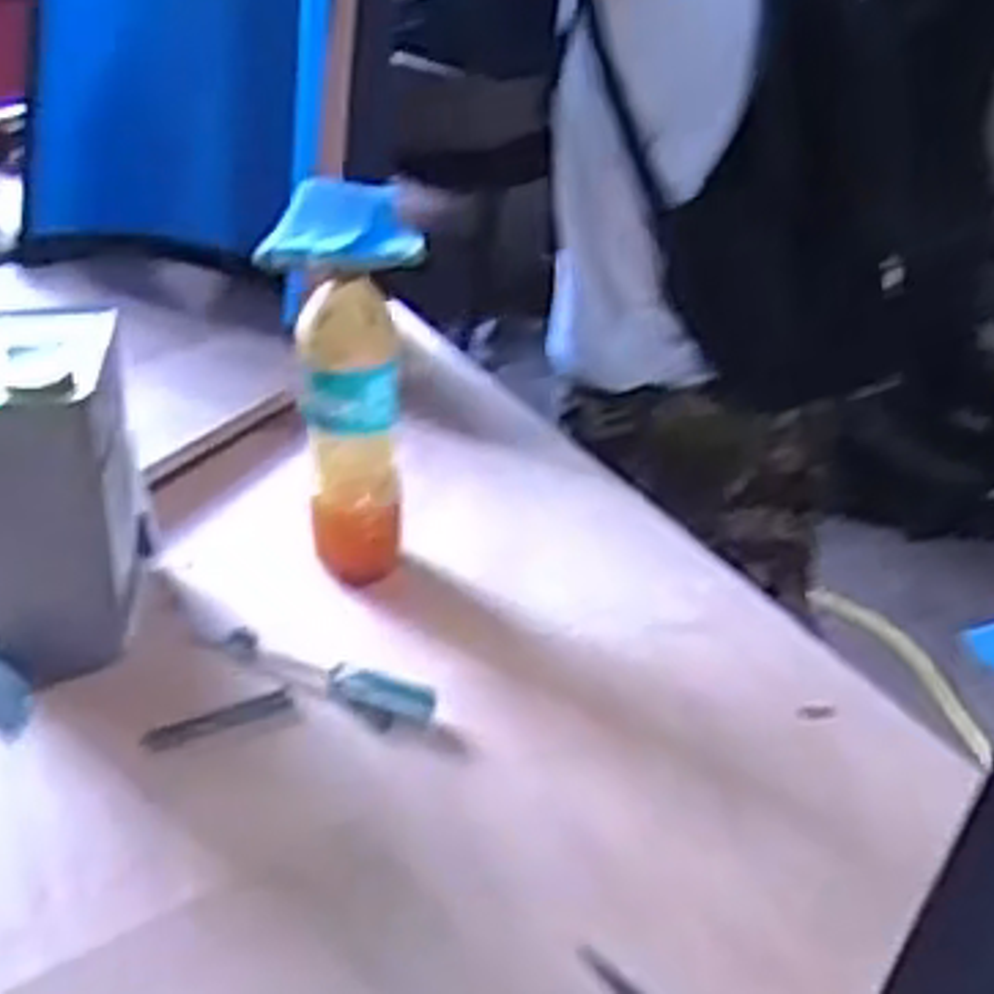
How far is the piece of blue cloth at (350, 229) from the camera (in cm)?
112.0
